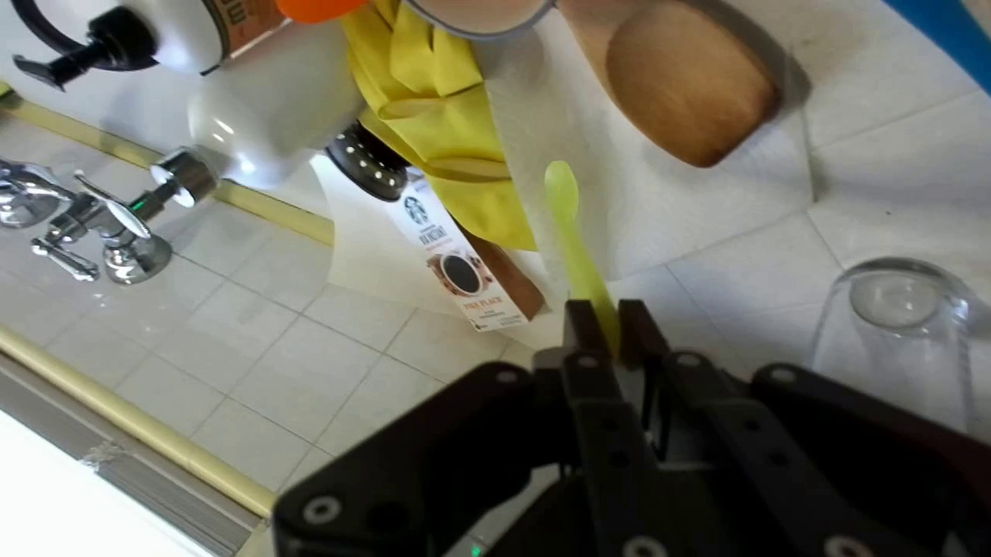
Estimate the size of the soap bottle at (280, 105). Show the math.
True size ≈ 13.5 cm
Edge pixels: (161, 184), (346, 62)
Apparent size = √((346 - 161)² + (184 - 62)²) = 222 px
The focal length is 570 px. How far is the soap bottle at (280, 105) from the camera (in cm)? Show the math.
Distance from the camera = focal length · true size / apparent size = 570 · 13.5 / 222 = 34.7 cm
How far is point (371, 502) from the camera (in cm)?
8.5
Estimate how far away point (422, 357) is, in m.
0.564
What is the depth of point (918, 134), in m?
0.272
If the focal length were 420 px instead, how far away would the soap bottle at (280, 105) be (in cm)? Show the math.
Distance from the camera = focal length · true size / apparent size = 420 · 13.5 / 222 = 25.5 cm
